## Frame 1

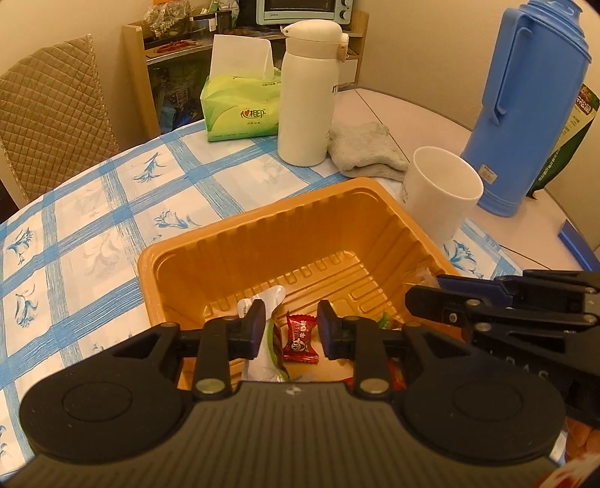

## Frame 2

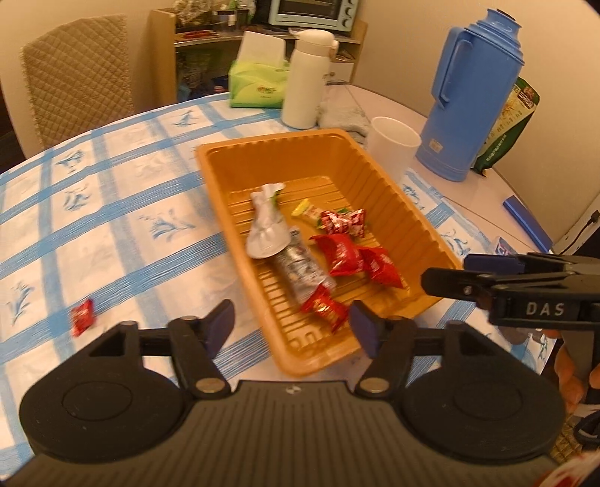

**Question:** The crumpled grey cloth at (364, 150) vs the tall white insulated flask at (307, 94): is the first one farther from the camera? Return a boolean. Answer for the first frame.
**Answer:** true

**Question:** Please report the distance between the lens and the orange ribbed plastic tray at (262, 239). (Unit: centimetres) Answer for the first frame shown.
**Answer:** Maybe 22.2 cm.

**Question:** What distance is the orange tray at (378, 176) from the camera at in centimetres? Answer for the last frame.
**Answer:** I'd estimate 33.3 cm.

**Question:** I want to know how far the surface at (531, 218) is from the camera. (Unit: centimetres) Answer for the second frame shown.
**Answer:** Depth: 45.4 cm.

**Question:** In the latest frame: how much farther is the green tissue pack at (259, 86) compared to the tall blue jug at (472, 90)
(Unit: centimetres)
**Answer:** About 12.6 cm further away.

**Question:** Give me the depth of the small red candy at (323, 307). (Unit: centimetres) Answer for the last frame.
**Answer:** Estimated at 25.7 cm.

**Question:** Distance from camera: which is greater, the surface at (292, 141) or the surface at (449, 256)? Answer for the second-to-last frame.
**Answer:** The surface at (292, 141) is deeper.

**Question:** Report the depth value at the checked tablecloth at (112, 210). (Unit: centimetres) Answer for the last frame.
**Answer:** I'd estimate 30.9 cm.

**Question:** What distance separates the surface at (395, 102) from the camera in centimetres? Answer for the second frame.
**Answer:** It's 69.7 cm away.

